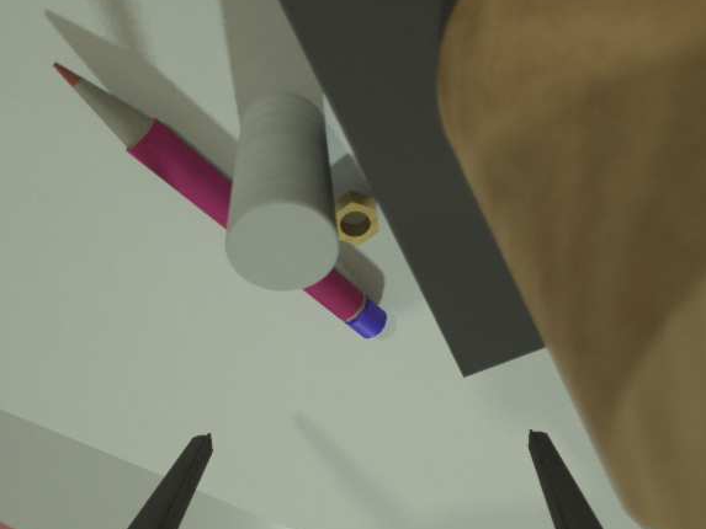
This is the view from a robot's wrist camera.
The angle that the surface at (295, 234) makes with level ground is 0°.
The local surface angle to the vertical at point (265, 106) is 0°.
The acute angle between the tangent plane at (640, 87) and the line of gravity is 0°.
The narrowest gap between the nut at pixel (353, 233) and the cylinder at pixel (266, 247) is 0.011 m.
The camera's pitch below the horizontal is 53°.
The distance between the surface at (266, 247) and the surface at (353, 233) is 0.046 m.
